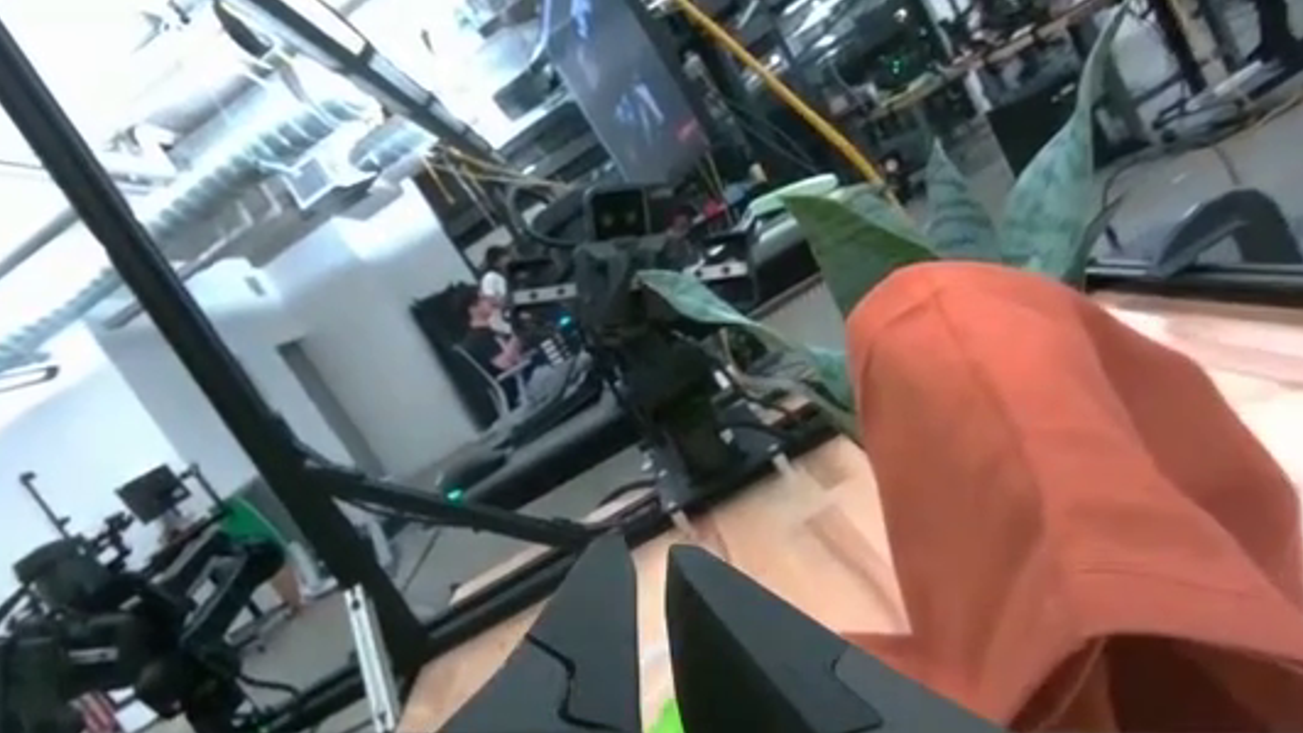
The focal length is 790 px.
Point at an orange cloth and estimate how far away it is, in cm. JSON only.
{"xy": [1091, 506], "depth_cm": 16.3}
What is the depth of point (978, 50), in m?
3.999
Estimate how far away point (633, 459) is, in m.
1.096
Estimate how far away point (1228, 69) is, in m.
3.755
